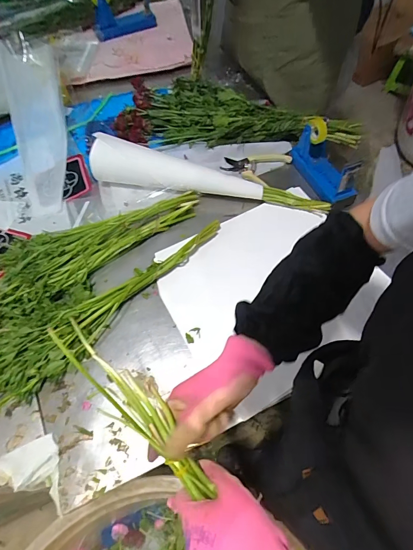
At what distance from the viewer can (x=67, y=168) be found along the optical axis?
2.862 feet

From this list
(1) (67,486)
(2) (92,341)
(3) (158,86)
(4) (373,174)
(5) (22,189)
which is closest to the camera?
(1) (67,486)

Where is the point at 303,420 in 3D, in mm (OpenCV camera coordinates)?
(133, 200, 464)

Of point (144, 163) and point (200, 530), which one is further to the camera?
point (144, 163)

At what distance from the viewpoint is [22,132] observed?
927mm

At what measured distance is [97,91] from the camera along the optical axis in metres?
1.050

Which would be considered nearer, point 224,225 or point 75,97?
point 224,225

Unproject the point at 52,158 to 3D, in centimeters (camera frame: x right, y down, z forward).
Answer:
(-40.0, -30.3, 88.0)

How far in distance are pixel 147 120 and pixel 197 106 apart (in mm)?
137

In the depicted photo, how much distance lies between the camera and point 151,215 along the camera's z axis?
0.765 metres

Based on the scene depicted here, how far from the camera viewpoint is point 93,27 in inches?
48.87

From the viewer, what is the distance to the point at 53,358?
0.604m

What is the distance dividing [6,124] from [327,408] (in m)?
1.083

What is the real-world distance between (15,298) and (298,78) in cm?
87.5

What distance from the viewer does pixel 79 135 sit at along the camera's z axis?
0.937 meters

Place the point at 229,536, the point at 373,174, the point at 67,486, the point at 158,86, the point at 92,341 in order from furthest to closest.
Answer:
the point at 373,174 → the point at 158,86 → the point at 92,341 → the point at 67,486 → the point at 229,536

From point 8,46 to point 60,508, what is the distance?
111.2 centimetres

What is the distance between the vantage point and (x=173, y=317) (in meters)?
0.671

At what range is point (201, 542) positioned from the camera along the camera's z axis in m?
0.304

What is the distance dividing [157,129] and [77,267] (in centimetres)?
44.7

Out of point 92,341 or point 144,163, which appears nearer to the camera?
point 92,341

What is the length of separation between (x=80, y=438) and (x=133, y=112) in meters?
0.799

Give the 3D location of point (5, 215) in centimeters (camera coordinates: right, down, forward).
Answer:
(-50.0, -14.9, 84.5)
